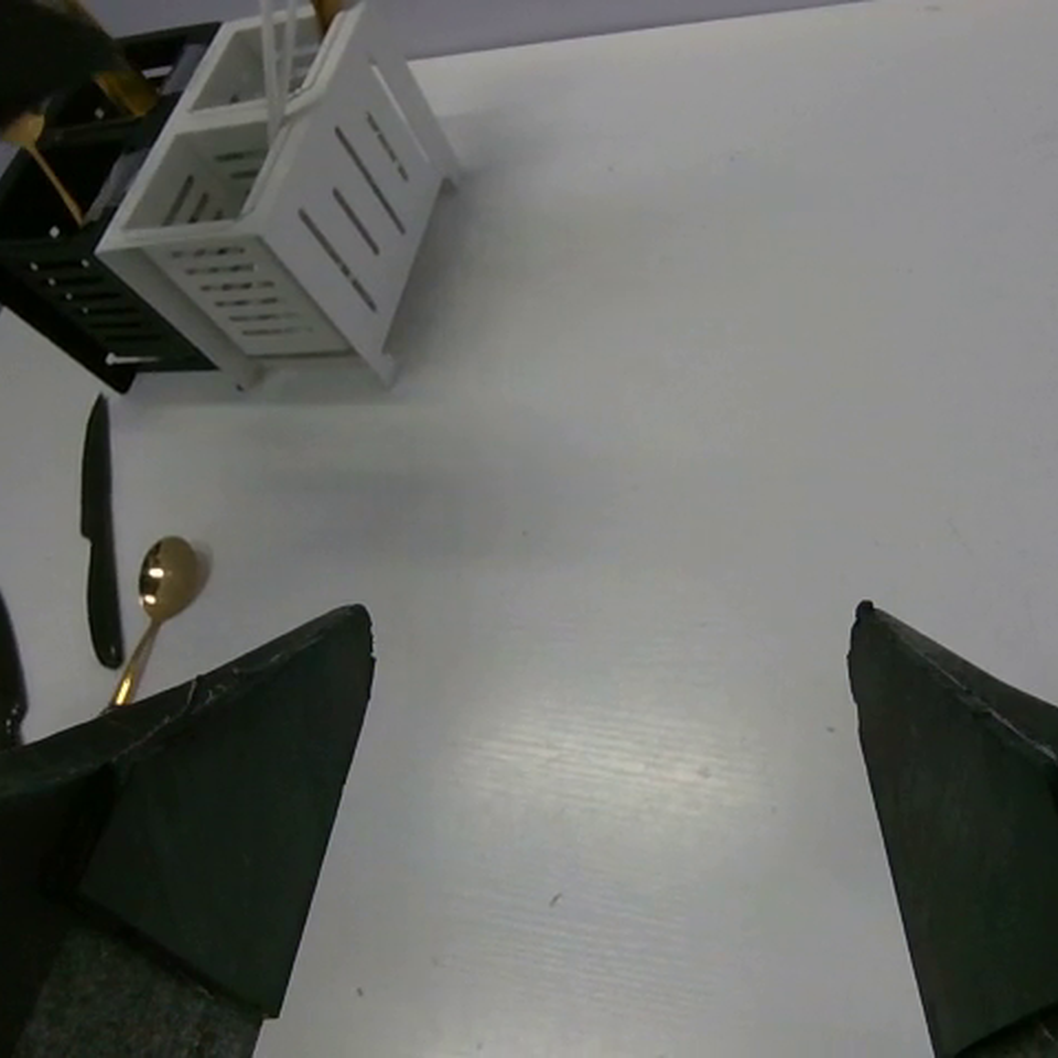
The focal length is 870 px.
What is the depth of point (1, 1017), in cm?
6.7
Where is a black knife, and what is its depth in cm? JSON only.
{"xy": [98, 523], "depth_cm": 53.8}
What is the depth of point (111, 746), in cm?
8.7
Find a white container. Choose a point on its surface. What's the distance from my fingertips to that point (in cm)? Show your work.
Where the fingertips would meet: pixel (606, 632), depth ≈ 14.9 cm
White container: pixel (274, 247), depth ≈ 42.9 cm
Forward = object depth - fingertip depth = 42.9 - 14.9 = 28.0 cm
Right of the fingertips ≈ -17.6 cm
Down from the fingertips ≈ -15.7 cm
Total distance = √(forward² + right² + down²) = √(28.0² + (-17.6)² + (-15.7)²) = 36.6 cm
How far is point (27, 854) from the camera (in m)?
0.067
